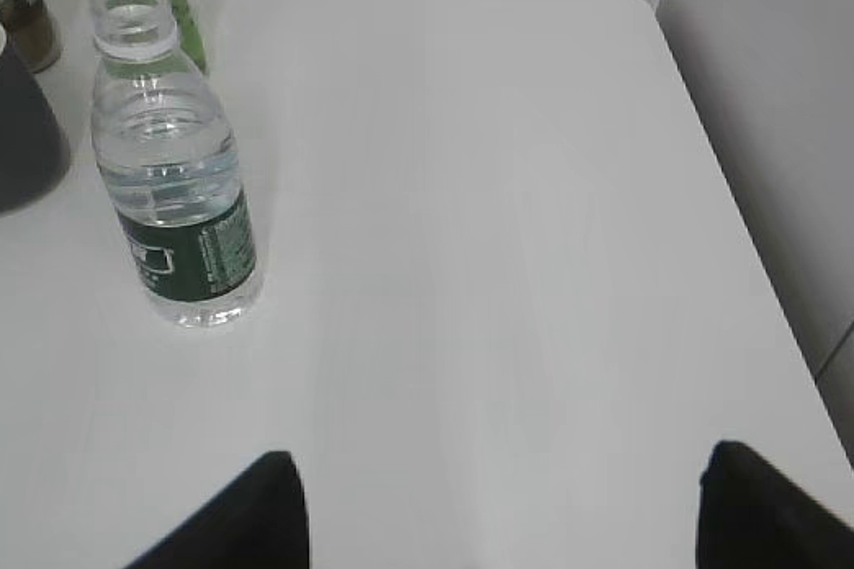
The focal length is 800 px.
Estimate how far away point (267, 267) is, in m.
0.448
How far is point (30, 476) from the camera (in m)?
0.358
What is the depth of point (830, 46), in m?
0.505
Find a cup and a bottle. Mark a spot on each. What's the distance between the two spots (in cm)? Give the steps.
Cup: pixel (28, 144), depth ≈ 43.6 cm
Bottle: pixel (162, 138), depth ≈ 33.4 cm
Offset in the image plane ≈ 11.9 cm
Depth offset = 43.6 - 33.4 = 10.2 cm
Total distance = √(offset in the image plane² + depth offset²) = √(11.9² + 10.2²) = 15.7 cm
